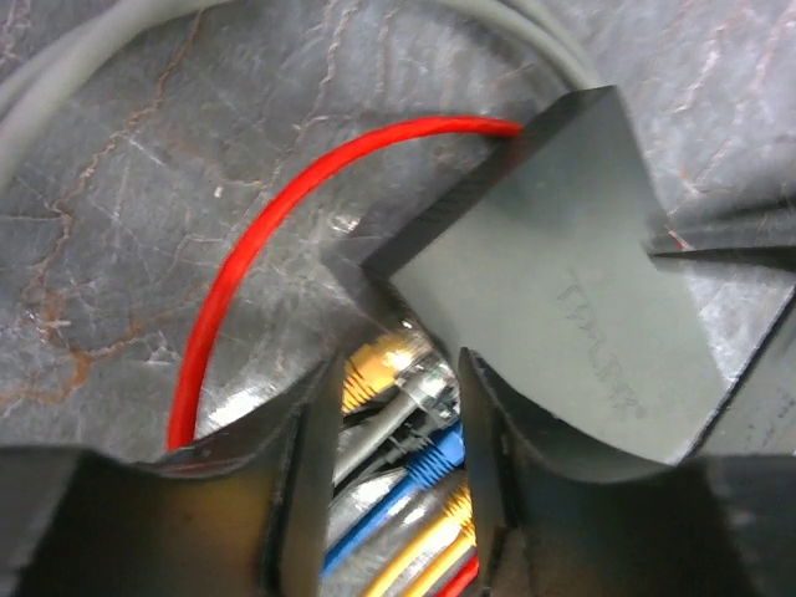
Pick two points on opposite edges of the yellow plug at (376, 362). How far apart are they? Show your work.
Actual size: about 1.6 cm
Endpoints: (364, 345), (391, 385)
Size in pixels = sqrt((391 - 364)^2 + (385 - 345)^2) = 48 px
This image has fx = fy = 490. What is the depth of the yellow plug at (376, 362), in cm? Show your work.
Depth = focal length * actual size / size in pixels = 490 * 1.6 / 48 = 16.3 cm
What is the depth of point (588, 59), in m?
0.190
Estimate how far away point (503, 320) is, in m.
0.161
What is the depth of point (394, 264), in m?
0.144
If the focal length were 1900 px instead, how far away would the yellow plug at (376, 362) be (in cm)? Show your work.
Depth = focal length * actual size / size in pixels = 1900 * 1.6 / 48 = 63.3 cm
